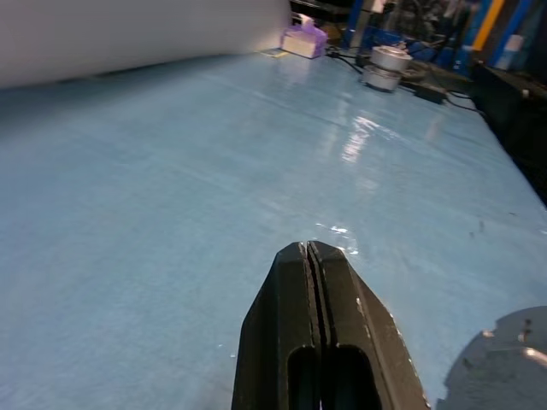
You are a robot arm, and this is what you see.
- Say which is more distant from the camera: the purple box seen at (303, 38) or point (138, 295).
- the purple box seen at (303, 38)
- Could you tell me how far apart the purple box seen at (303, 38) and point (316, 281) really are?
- ~863mm
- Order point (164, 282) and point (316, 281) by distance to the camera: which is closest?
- point (316, 281)
